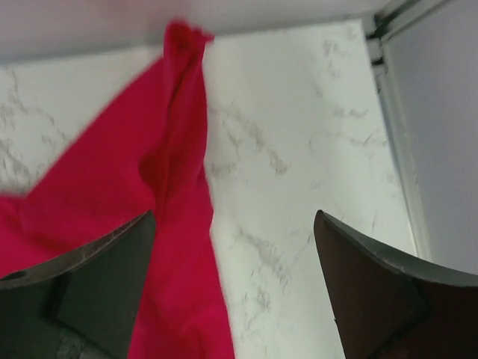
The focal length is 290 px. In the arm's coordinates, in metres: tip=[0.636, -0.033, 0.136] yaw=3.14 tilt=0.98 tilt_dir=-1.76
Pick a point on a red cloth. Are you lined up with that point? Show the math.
Red cloth: at (135, 162)
Spot straight below the gripper: (203, 215)
Gap right in the image ≈ -0.055 m
Gap up in the image ≈ 0.043 m
Image right, in the arm's axes = (cos(yaw), sin(yaw)) = (cos(3.14), sin(3.14)) = (-1.000, 0.002)
Image up, in the arm's axes = (-sin(yaw), cos(yaw)) = (-0.002, -1.000)
Move = gap right × image right + gap up × image up = -0.055 × (-1.000, 0.002) + 0.043 × (-0.002, -1.000) = (0.055, -0.043) m
Target = tip + move = (0.636, -0.033) + (0.055, -0.043) = (0.691, -0.076) m
Distance to move = √(0.055² + (-0.043)²) = 0.070 m
Lined up (within 0.02 m)? 0.070 ≥ 0.02, so no
